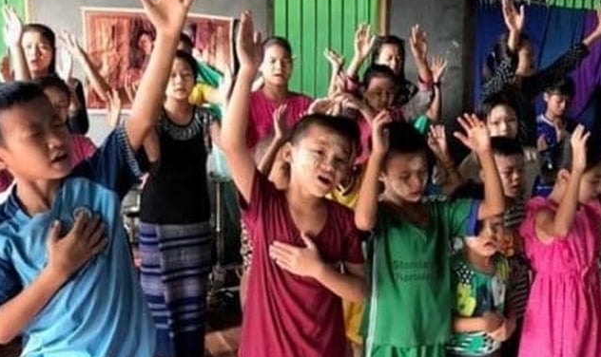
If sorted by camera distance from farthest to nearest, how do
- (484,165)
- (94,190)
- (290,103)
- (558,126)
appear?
(558,126), (290,103), (484,165), (94,190)

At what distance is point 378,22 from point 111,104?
3302 mm

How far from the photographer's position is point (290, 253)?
67.1 inches

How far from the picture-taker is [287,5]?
5.09 meters

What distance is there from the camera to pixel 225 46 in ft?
16.1

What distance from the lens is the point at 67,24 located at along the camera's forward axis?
454 centimetres

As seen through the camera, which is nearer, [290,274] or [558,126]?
[290,274]

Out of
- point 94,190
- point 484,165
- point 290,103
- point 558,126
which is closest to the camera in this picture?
point 94,190

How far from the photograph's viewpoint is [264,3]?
16.2 ft

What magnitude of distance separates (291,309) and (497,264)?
708mm

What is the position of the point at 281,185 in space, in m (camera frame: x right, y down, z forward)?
(-0.05, 0.02, 2.06)

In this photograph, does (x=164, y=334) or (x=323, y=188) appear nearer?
(x=323, y=188)

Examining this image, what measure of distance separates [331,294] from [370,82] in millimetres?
1511

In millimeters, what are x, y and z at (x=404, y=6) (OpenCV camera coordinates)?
(798, -1321, 5306)

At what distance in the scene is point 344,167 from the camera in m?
1.74

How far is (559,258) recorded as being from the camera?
2164 mm

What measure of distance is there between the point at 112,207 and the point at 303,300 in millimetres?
539

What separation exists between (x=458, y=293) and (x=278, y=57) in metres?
1.49

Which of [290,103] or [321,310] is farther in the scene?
[290,103]

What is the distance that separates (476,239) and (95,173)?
1.07 meters

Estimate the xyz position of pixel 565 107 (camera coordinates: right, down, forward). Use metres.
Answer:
(1.55, -0.42, 4.00)

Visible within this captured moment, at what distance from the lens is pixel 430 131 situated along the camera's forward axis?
9.20 feet

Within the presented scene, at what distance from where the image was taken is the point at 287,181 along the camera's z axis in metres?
2.02
